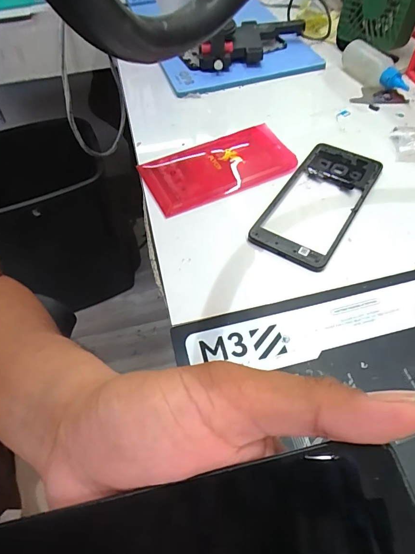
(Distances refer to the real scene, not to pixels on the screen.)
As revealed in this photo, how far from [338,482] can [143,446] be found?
0.173m

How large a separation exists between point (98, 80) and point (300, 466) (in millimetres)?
1145

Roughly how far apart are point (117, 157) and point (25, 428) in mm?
1139

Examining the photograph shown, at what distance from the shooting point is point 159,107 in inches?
45.30

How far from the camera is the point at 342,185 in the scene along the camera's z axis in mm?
379

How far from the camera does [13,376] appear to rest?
20.2cm

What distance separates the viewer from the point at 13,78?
70.4cm

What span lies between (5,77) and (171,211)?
0.575 metres

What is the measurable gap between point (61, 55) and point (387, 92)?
0.553 m

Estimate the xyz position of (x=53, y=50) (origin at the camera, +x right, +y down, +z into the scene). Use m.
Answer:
(-0.274, -0.403, 0.653)

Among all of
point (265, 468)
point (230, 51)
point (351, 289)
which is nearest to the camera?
point (265, 468)

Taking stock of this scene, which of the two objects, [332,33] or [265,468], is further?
[332,33]

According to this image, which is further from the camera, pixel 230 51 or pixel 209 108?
pixel 209 108

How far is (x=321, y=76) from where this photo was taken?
536 mm

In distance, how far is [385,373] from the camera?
264 millimetres

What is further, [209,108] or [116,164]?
[116,164]

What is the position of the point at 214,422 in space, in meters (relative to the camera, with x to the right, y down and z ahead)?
(0.002, 0.049, 0.123)

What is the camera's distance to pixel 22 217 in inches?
32.53

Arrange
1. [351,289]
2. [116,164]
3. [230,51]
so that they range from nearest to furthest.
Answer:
[351,289] < [230,51] < [116,164]

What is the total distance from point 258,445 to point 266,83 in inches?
20.20

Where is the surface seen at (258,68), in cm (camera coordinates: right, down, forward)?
(7.3, -29.5, 51.9)

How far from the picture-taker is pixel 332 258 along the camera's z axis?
0.324 m

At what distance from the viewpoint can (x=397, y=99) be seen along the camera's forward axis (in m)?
0.475
